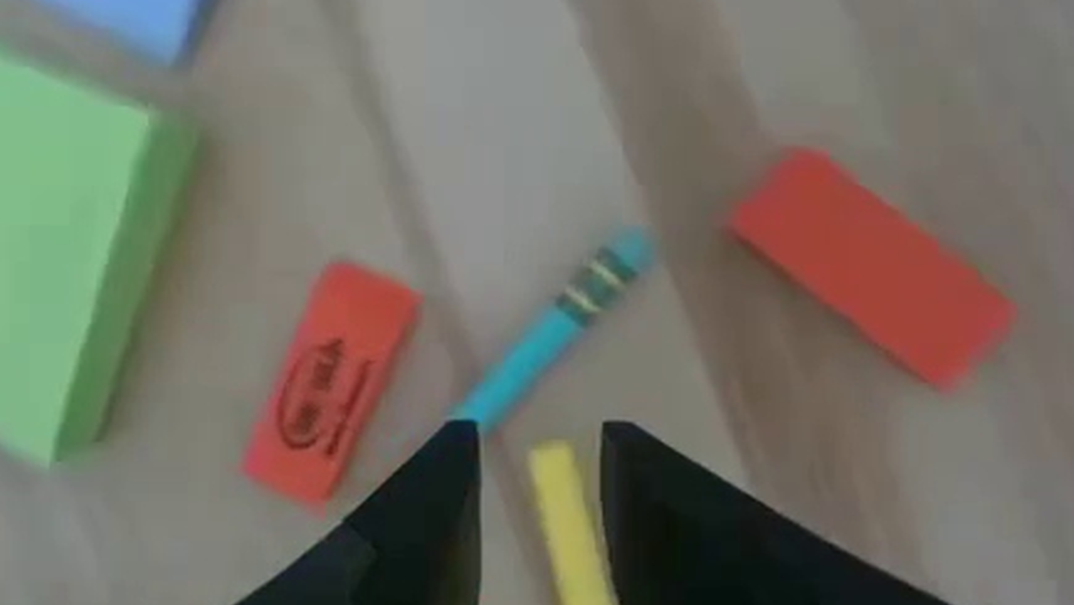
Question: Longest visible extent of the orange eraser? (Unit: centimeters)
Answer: Around 5.0 cm.

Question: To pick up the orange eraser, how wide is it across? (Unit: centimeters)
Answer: Around 2.1 cm.

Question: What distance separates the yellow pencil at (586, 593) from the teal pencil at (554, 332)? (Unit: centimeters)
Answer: Around 5.1 cm.

